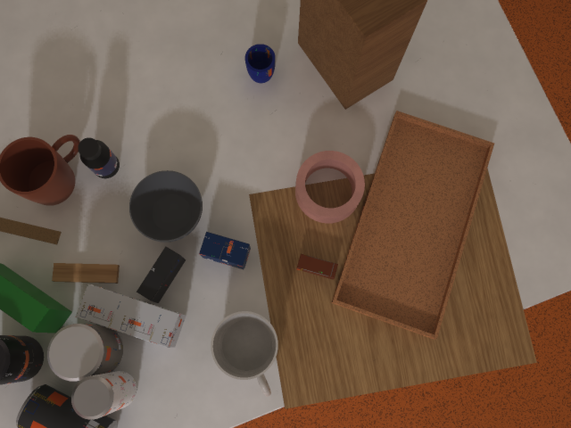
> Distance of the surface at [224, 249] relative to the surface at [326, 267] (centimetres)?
15 cm
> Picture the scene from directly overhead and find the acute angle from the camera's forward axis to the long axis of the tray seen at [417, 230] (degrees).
17°
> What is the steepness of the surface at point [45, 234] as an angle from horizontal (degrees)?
0°
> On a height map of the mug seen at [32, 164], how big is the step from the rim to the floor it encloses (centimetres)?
9 cm
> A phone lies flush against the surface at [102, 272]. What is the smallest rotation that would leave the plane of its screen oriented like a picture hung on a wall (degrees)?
90°
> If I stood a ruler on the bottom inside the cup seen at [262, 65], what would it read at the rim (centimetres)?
5 cm
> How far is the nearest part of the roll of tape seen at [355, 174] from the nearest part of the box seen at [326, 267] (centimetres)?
6 cm
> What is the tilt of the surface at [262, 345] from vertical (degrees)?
90°
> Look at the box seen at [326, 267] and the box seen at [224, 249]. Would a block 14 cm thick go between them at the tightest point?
No
